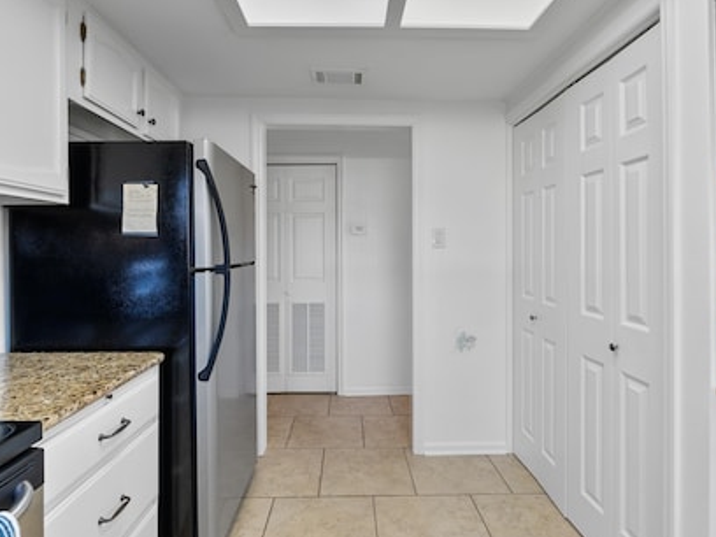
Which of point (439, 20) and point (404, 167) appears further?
point (404, 167)

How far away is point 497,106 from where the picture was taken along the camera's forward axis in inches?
111

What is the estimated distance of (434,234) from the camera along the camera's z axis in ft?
9.40

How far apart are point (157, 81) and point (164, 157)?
90cm

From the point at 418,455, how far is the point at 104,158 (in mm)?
2343

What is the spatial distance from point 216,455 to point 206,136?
1821 mm

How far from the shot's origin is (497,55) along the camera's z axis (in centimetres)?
216

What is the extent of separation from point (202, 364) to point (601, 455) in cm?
162

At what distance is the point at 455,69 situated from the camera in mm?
2324

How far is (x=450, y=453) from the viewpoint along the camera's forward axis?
114 inches

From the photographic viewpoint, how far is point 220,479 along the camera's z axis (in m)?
1.89

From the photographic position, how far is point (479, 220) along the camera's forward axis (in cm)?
287

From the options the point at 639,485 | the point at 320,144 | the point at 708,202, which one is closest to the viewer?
the point at 708,202

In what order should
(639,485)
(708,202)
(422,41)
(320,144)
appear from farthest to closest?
1. (320,144)
2. (422,41)
3. (639,485)
4. (708,202)

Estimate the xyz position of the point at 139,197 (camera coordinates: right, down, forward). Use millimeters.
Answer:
(-800, -265, 1705)

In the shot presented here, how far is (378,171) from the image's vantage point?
13.2 feet

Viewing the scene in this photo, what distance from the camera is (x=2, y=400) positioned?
1195 millimetres

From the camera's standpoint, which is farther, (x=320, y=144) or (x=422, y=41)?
(x=320, y=144)

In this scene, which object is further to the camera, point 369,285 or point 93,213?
point 369,285

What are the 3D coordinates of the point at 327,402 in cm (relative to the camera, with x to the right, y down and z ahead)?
(-25, 110, 389)

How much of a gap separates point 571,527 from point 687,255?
1424mm

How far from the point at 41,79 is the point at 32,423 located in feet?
3.63

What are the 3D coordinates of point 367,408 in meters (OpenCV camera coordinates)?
(0.08, 1.11, 3.76)
